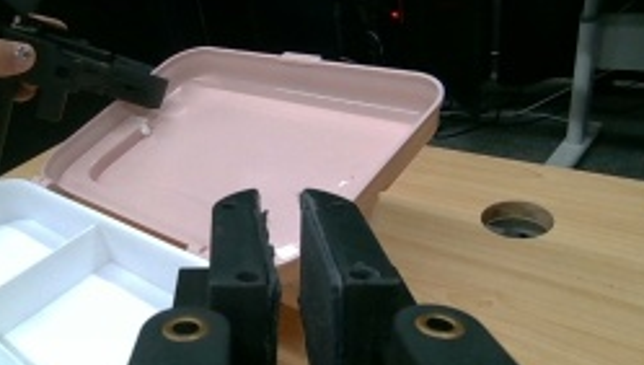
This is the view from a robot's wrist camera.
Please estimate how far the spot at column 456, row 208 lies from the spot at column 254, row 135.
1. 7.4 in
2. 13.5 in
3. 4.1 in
1
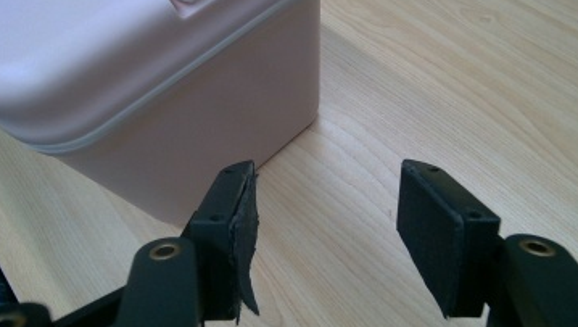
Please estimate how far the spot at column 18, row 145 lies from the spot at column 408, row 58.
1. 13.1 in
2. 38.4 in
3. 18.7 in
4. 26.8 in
1
